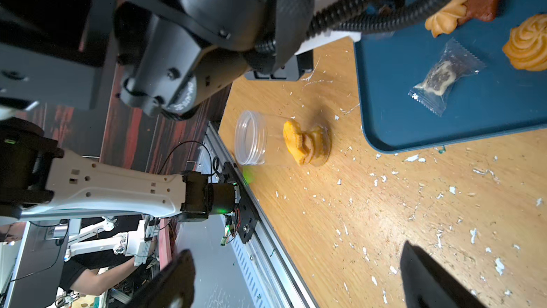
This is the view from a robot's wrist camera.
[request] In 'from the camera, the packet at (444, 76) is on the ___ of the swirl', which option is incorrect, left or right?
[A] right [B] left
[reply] A
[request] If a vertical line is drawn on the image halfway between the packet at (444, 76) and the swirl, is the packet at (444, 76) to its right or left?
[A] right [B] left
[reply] B
